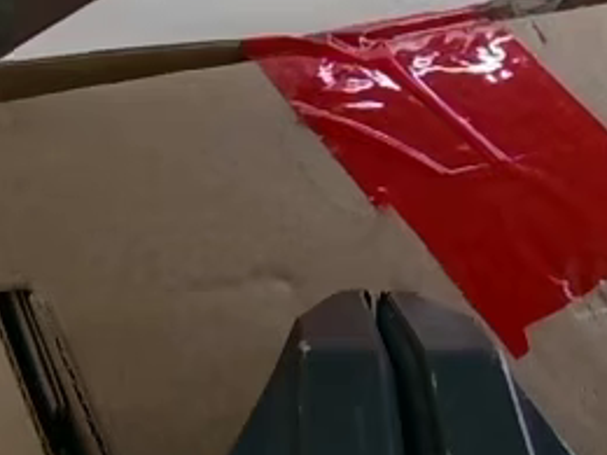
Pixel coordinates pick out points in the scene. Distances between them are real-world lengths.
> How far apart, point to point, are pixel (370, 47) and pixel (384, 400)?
8.4 cm.
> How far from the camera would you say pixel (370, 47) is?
14.6 cm.
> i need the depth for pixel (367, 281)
11.3 cm.
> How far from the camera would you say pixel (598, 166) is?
14.1 cm.
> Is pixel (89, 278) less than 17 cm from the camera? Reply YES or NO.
YES.
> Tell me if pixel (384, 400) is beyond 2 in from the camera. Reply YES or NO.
YES.
